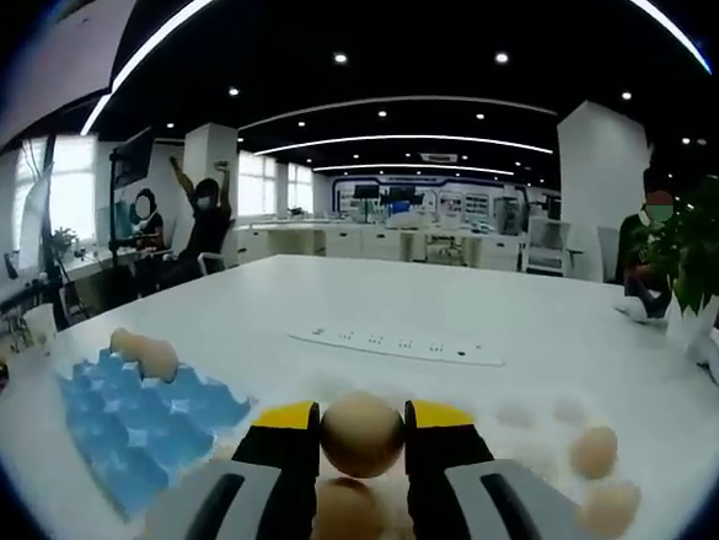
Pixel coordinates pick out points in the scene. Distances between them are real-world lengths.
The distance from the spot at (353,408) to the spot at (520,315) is 44.5 centimeters.
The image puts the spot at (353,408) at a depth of 9.4 centimeters.
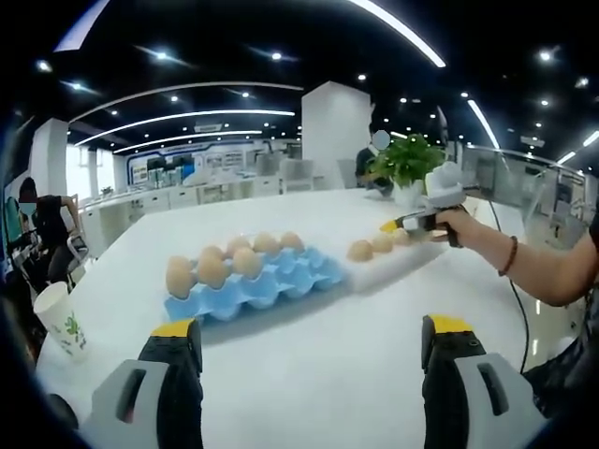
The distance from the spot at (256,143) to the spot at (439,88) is 511.3 centimeters.
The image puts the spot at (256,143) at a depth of 544.5 centimeters.
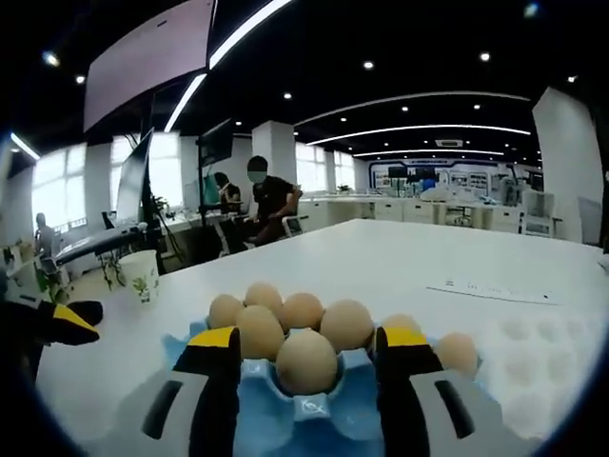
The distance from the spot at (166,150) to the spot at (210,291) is 471.2 centimeters.
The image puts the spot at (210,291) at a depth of 30.5 centimeters.
